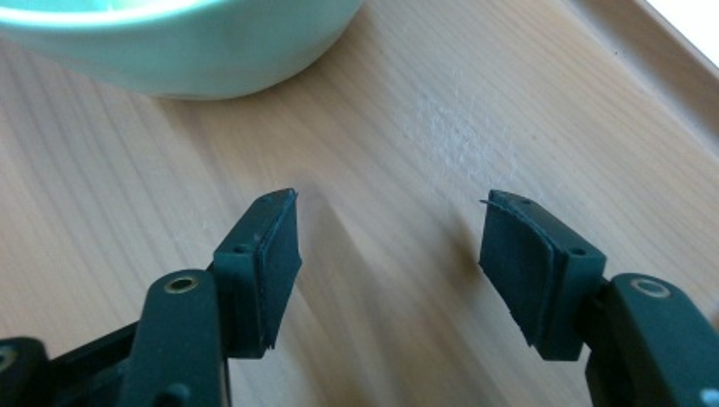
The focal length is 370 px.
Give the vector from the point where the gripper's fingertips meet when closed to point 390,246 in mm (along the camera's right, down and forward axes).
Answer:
(2, 8, 8)

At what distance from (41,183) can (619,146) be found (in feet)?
0.645

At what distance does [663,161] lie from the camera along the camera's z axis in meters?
0.124

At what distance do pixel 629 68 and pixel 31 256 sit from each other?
0.213m

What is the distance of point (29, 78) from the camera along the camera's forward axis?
0.129 meters

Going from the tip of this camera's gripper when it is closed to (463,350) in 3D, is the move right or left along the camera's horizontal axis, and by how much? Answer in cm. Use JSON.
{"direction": "right", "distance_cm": 2.4}

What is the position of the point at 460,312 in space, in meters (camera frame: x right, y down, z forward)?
(0.032, 0.035, 0.117)

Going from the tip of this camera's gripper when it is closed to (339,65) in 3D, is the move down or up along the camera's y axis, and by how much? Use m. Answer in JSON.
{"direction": "up", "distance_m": 0.055}

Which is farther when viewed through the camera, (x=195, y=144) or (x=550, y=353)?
(x=195, y=144)

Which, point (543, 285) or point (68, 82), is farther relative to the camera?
point (68, 82)

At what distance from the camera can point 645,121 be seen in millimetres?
126

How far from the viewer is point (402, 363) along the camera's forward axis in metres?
0.115

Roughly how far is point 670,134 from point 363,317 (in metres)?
0.122

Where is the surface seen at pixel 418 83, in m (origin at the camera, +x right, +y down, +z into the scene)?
(0.021, -0.042, 0.128)

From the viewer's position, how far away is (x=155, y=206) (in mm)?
122

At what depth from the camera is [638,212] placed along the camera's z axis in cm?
12.2

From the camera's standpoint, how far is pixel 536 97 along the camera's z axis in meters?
0.128

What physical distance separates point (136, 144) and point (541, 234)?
0.127m

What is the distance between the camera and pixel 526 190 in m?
0.123

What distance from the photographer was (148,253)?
120 millimetres

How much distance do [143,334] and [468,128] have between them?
11.0 cm

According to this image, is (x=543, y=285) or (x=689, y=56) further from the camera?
(x=689, y=56)

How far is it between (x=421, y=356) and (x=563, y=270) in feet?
0.202

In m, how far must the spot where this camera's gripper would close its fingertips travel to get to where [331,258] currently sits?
0.022

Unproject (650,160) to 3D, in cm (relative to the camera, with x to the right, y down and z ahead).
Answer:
(9.9, -1.5, 12.4)
